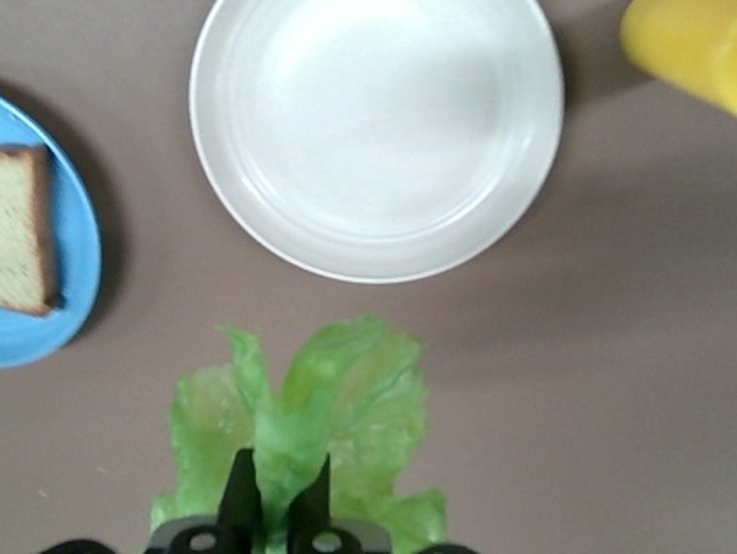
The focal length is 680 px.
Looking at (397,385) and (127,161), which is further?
(127,161)

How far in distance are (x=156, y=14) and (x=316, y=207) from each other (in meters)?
0.143

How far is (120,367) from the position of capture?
480mm

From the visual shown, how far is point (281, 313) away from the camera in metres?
0.450

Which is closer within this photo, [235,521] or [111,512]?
[235,521]

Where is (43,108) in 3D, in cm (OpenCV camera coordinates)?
(-19.9, -10.3, 40.1)

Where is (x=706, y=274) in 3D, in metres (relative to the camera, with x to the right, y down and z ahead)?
(0.200, -0.002, 0.416)

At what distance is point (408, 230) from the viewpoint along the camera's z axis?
0.408 metres

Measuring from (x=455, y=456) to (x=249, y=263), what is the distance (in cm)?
19.8

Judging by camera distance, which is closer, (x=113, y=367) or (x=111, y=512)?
(x=113, y=367)

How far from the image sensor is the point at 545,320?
43.8cm

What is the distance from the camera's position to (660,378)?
0.448 m

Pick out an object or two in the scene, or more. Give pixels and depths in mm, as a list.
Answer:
- blue plate [81,304]: 431 mm

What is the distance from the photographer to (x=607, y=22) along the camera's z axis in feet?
1.180

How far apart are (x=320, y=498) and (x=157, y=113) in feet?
1.044

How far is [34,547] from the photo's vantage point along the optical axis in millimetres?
566

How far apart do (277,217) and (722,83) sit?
24.4 centimetres

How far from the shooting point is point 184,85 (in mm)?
390
